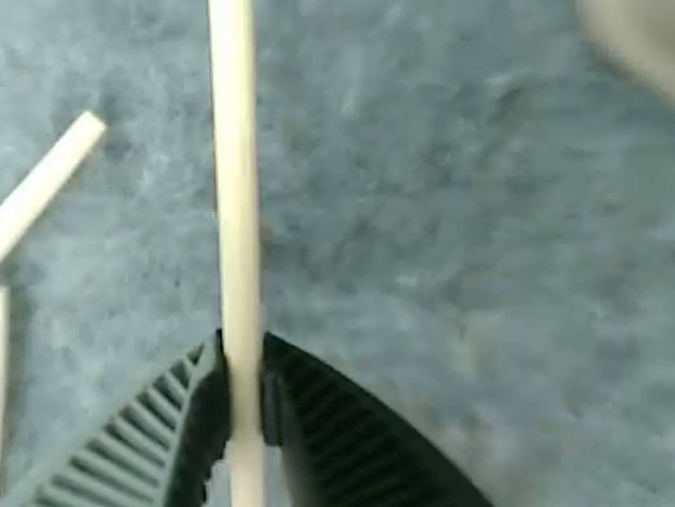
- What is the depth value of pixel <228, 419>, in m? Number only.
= 0.124
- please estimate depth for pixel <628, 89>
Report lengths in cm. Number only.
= 11.5
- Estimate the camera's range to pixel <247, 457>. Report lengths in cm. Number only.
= 12.8
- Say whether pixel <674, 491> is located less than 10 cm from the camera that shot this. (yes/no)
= No.
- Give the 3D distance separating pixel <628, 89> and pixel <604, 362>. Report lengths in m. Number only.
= 0.051
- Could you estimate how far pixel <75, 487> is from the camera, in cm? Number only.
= 9.2
